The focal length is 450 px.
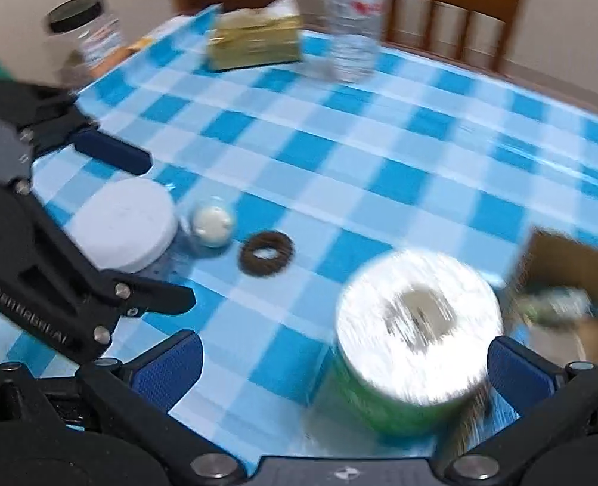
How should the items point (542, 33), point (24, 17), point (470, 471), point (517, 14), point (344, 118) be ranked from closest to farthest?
point (470, 471), point (344, 118), point (517, 14), point (24, 17), point (542, 33)

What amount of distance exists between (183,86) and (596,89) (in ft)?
6.421

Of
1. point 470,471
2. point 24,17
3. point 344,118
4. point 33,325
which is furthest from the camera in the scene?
point 24,17

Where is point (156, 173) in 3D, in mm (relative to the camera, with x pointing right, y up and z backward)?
(-161, 76, -479)

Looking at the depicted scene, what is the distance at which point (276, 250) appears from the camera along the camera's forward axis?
0.398 metres

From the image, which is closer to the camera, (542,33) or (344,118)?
(344,118)

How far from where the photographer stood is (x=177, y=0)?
1480 millimetres

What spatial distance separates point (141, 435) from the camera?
70 mm

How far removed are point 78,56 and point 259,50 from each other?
0.857 ft

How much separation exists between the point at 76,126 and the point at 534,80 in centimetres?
217.1

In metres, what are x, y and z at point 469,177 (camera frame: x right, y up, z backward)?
(0.180, 0.070, -0.445)

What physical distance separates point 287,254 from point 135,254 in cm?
13.1

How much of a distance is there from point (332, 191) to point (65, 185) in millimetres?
319

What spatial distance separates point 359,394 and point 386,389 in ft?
0.117

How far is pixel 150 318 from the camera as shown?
14.49 inches

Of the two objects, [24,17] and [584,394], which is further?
[24,17]

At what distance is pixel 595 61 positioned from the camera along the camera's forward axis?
1.577 meters

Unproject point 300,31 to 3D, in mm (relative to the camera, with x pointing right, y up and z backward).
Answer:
(-3, 292, -567)

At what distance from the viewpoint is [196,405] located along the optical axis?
0.319 m

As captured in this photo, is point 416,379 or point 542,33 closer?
point 416,379

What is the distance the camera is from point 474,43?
192.3cm

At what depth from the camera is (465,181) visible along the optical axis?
440 mm

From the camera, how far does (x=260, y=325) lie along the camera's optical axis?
1.174ft
